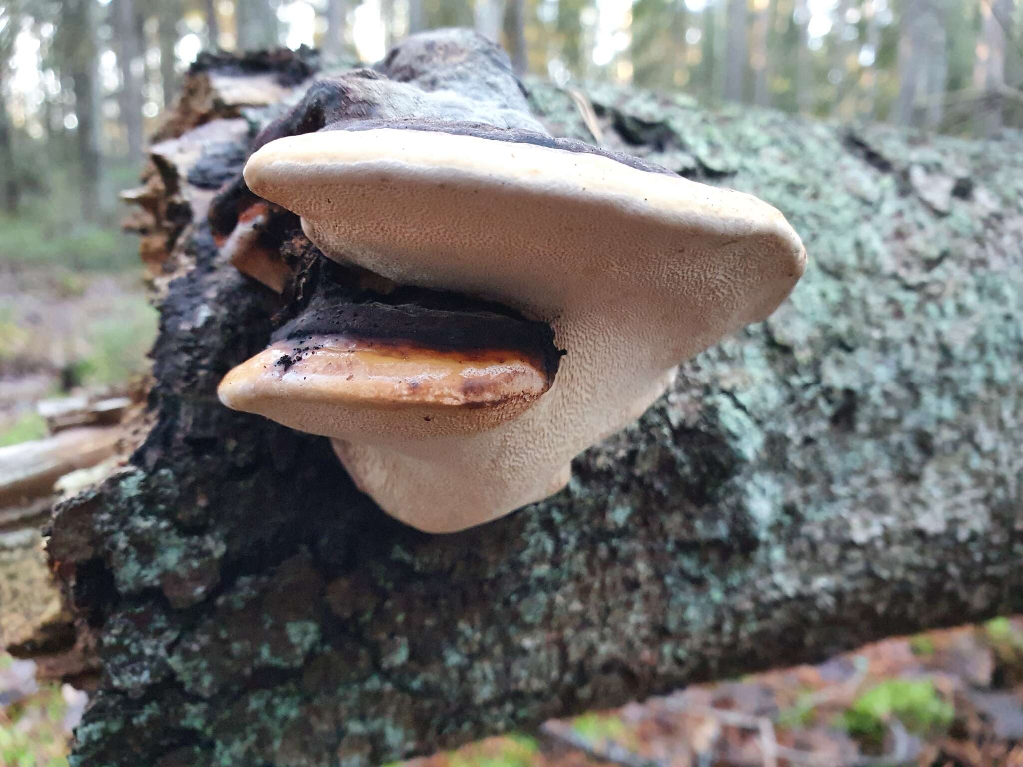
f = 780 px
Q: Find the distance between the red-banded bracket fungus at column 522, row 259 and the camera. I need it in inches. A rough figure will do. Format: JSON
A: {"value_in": 8}
